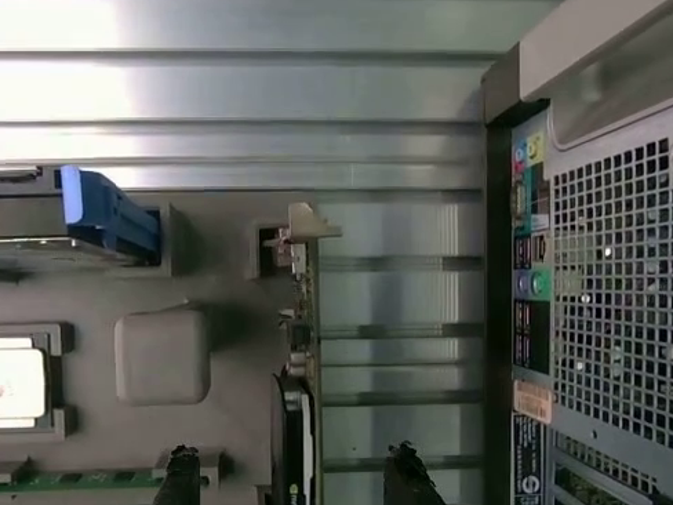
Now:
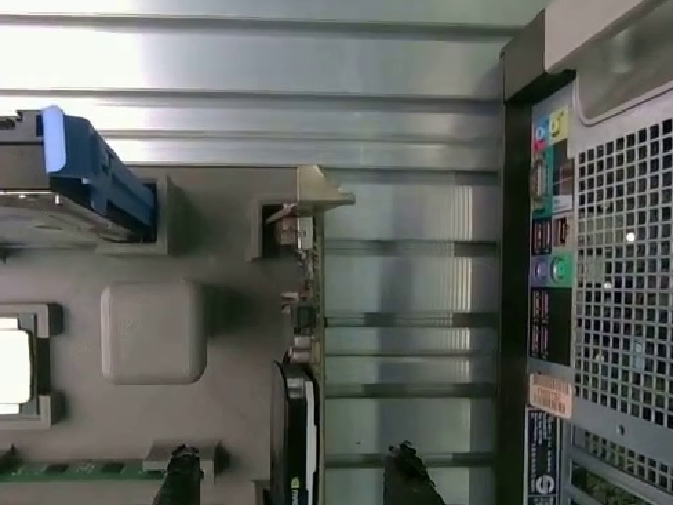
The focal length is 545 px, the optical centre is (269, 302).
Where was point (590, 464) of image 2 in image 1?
[572, 465]
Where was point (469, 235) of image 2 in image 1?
[456, 250]
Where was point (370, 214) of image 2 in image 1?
[361, 232]
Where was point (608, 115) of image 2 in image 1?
[579, 142]
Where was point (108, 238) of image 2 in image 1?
[116, 263]
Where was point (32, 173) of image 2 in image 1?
[52, 221]
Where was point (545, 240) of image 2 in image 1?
[526, 256]
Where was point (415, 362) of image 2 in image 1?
[407, 371]
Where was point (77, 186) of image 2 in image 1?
[91, 231]
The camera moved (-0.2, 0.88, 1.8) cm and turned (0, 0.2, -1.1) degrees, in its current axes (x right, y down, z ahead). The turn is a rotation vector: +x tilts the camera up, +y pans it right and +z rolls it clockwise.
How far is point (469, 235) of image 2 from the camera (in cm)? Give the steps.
Same point in image 1: (456, 250)
Lens distortion: small
With the camera's turn undone = (456, 250) rotated by (0, -0.2, 1.1) degrees = (455, 254)
Shift in y = 254 - 235 = 19 px
Pixels from centre = 254 - 302 = -48 px
Depth = (focal length * move down - pixels from centre * move ahead) / shift = (545 * 0.88 - (-48) * 1.8) / 19 = (479.6 - (-86.4)) / 19 = 566 / 19 = 29.8 cm
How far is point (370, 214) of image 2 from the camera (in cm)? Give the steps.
Same point in image 1: (361, 232)
Lens distortion: small
With the camera's turn undone = (361, 232) rotated by (0, -0.2, 1.1) degrees = (360, 234)
Shift in y = 234 - 214 = 20 px
Pixels from centre = 234 - 302 = -68 px
Depth = (focal length * move down - pixels from centre * move ahead) / shift = (545 * 0.88 - (-68) * 1.8) / 20 = (479.6 - (-122.4)) / 20 = 602 / 20 = 30.1 cm
